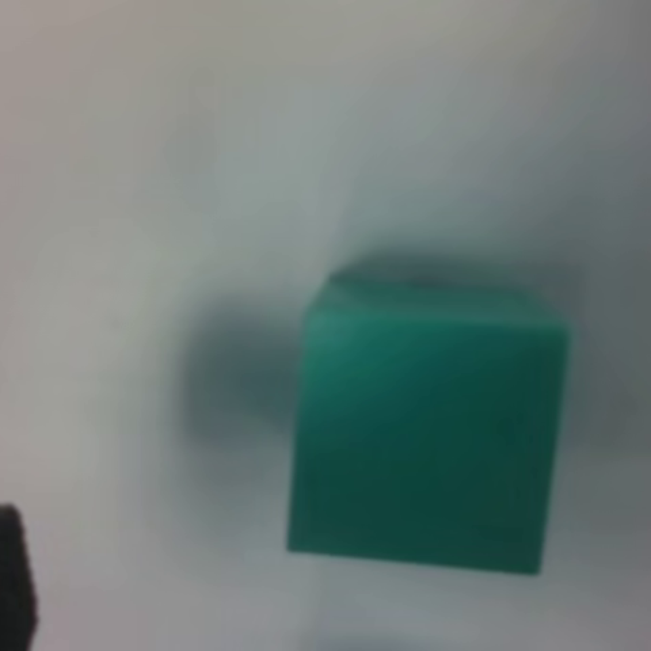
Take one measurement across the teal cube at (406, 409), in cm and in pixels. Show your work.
Physical size: about 3.8 cm
Opposite edges: (298, 399), (558, 424)
Size in the image = sqrt((558 - 298)^2 + (424 - 399)^2) = 261 px
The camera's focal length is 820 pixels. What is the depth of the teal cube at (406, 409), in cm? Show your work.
Distance from the camera = focal length * physical size / size in the image = 820 * 3.8 / 261 = 11.9 cm
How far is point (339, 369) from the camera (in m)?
0.122
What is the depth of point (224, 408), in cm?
15.5
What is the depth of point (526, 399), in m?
0.121
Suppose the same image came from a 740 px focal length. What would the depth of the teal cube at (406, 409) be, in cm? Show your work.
Distance from the camera = focal length * physical size / size in the image = 740 * 3.8 / 261 = 10.8 cm
